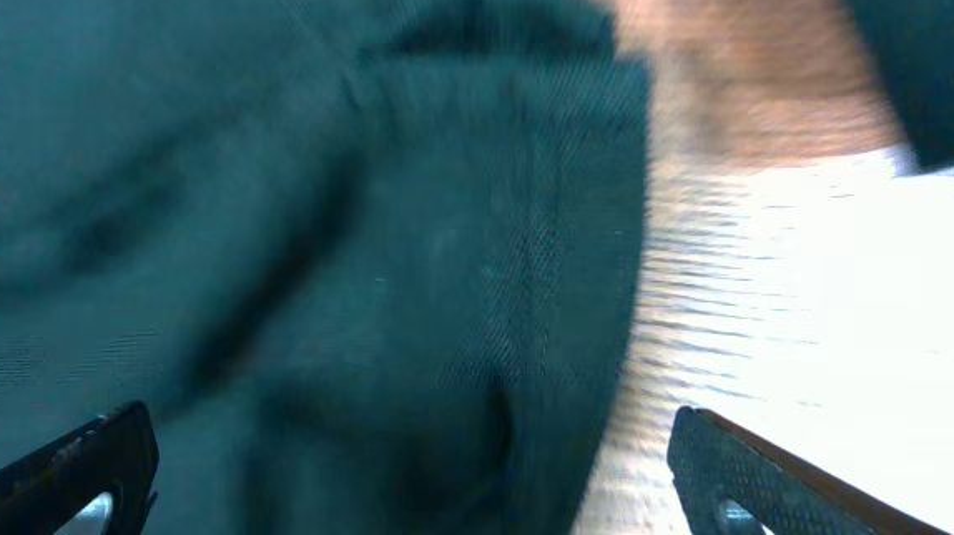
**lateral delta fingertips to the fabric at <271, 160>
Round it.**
4 cm to the left.

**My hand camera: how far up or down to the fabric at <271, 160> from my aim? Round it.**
3 cm up.

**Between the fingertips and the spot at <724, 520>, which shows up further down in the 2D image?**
The spot at <724, 520>.

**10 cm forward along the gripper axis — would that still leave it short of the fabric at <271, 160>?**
No.

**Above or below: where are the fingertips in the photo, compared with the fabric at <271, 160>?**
Below.

